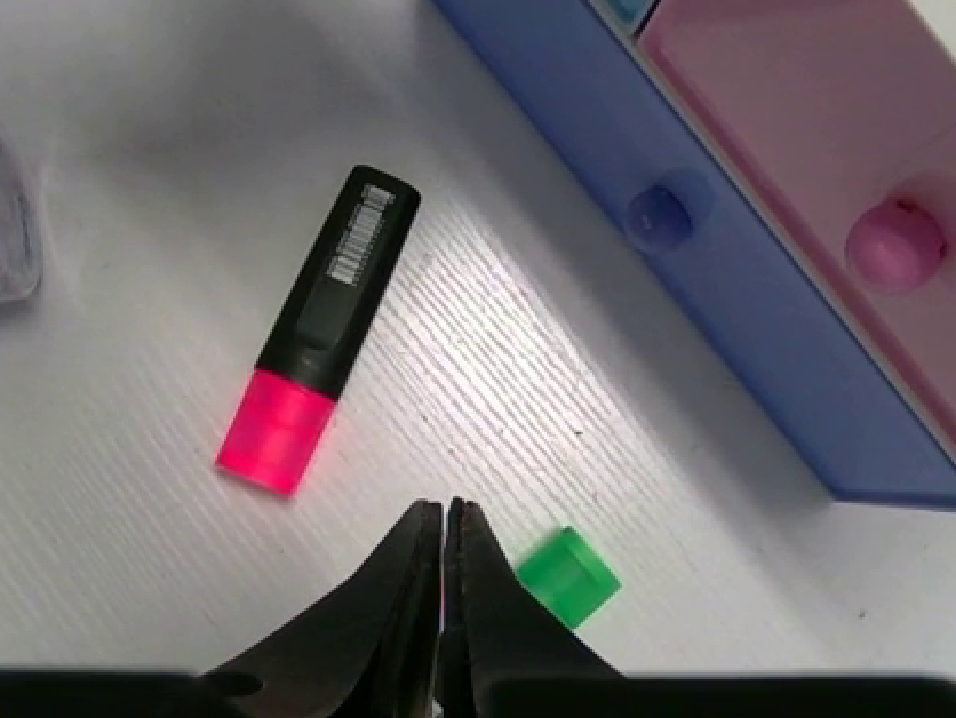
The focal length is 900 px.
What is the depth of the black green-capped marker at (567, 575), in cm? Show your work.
Actual size ≈ 2.8 cm
Endpoints: (536, 544), (599, 607)
Apparent size = √((599 - 536)² + (607 - 544)²) = 89 px
Distance = focal length · actual size / apparent size = 900 · 2.8 / 89 = 28.3 cm
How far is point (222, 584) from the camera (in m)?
0.278
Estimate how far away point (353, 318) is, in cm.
27.5
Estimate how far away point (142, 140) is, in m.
0.284
